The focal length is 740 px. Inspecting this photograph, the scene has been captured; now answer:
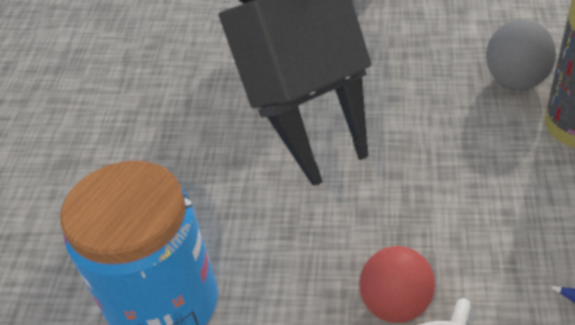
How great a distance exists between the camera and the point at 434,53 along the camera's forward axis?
0.76 meters

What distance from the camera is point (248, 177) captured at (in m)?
0.67

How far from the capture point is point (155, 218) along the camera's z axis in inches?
19.16

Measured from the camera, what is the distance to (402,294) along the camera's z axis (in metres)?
0.52

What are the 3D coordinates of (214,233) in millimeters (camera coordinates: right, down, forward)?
(-60, 59, 631)

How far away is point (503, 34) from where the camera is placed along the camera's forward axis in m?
0.68

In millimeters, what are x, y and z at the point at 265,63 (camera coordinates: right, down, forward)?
(-13, -60, 457)

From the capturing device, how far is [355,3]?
82.4 centimetres

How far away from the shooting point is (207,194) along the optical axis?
66.1cm

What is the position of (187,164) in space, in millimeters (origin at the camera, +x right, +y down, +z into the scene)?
(-88, 2, 686)

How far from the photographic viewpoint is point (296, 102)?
1.556 ft

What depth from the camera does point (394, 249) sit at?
0.54m
